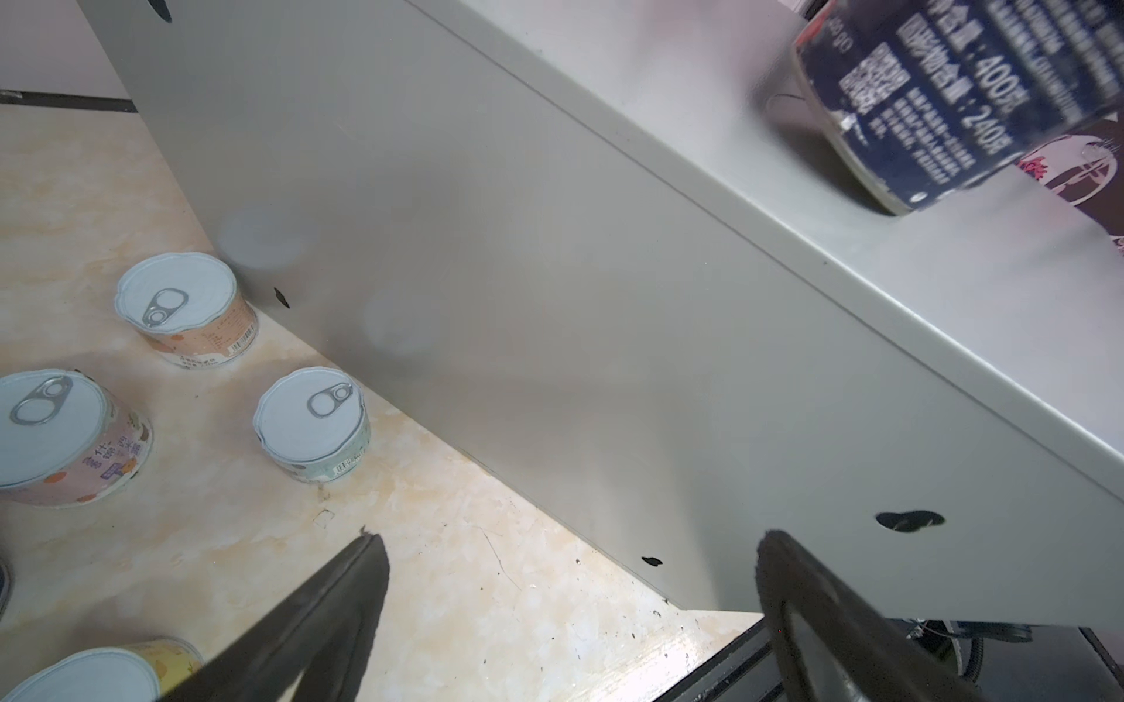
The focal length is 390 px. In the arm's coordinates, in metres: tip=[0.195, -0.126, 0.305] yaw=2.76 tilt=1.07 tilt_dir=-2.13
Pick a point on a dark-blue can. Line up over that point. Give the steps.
Dark-blue can: pixel (949, 109)
Spot straight below the gripper: (459, 597)
Error right in the image ≈ 0.082 m
Error up in the image ≈ 0.093 m
Image right, in the arm's axes = (cos(yaw), sin(yaw)) = (cos(2.76), sin(2.76)) = (-0.928, 0.372)
Image up, in the arm's axes = (-sin(yaw), cos(yaw)) = (-0.372, -0.928)
Move = error right × image right + error up × image up = 0.082 × (-0.928, 0.372) + 0.093 × (-0.372, -0.928) = (-0.111, -0.056) m
New position = tip + move = (0.195, -0.126) + (-0.111, -0.056) = (0.084, -0.182) m
Length of the move = √((-0.111)² + (-0.056)²) = 0.124 m
Lined up before moving (within 0.02 m)? 0.124 ≥ 0.02, so no
